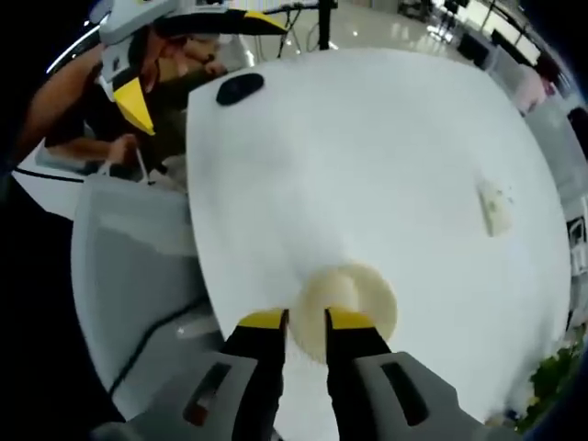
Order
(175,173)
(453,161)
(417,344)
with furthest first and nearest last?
(175,173) > (453,161) > (417,344)

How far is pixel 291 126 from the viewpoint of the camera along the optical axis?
278mm

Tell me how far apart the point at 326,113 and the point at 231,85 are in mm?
195

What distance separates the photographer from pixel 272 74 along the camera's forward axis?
1.041 ft

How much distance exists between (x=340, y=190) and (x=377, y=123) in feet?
0.473

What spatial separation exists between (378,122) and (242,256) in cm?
29.3

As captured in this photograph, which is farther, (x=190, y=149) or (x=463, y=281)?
(x=190, y=149)

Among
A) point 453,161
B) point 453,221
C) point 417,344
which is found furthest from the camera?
point 453,161

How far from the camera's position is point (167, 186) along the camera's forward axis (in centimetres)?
100.8

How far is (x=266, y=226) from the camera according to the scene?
243mm

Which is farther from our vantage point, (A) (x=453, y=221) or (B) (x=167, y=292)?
(A) (x=453, y=221)

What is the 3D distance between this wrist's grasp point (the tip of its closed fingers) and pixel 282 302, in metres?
0.107

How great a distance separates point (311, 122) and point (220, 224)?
0.678ft

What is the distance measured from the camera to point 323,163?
0.260 metres

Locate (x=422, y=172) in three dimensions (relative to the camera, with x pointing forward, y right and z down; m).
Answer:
(0.253, 0.181, -0.079)

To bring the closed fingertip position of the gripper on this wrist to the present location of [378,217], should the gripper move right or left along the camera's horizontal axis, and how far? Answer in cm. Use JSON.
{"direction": "right", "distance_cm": 8.6}

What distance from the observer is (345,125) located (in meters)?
0.275

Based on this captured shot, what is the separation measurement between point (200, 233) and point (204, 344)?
6.53 inches

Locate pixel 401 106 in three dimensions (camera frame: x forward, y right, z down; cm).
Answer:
(28.6, 18.5, -22.2)

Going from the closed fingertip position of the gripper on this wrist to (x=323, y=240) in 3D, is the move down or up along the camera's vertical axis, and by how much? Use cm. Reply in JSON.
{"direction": "up", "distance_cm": 3.5}

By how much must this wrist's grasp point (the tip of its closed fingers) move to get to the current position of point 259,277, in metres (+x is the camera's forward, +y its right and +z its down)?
(0.101, -0.066, 0.010)

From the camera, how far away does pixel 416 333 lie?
20.0cm

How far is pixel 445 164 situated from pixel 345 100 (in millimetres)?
205

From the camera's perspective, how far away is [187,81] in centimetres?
61.4

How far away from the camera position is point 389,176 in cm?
25.2

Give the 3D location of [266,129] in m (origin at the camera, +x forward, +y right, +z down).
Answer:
(0.279, -0.059, -0.149)
